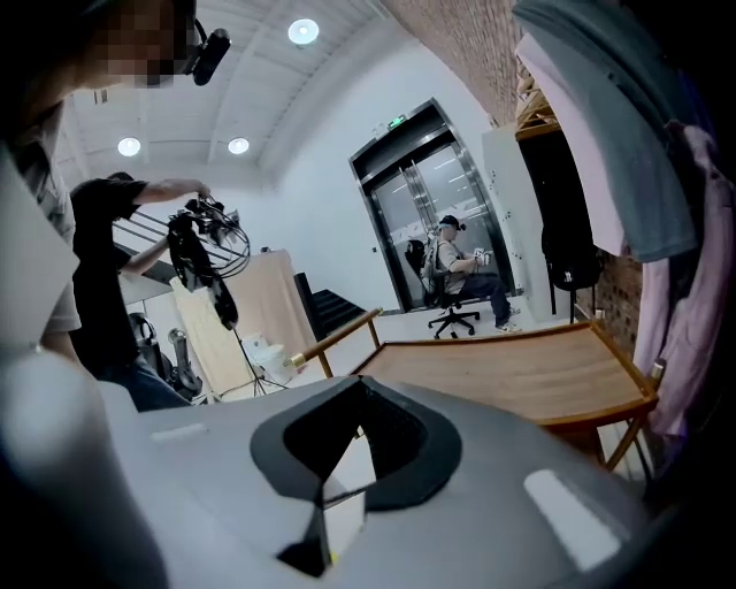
- What's the range from the camera to point [430, 163] (cm)? Reply in plain English.
- Point [430, 163] sits about 239 centimetres away.
- How far from point [430, 163] is point [389, 178] (cm)? Reply in plain English.
- That's roughly 79 centimetres.
- What is the direct line distance between point [396, 165] and point [365, 189] (cm)? Reply in plain English.
- I get 73 centimetres.
- How far from the camera would you say point [293, 139] is (cm)? Reply in plain English.
- The depth is 351 centimetres.
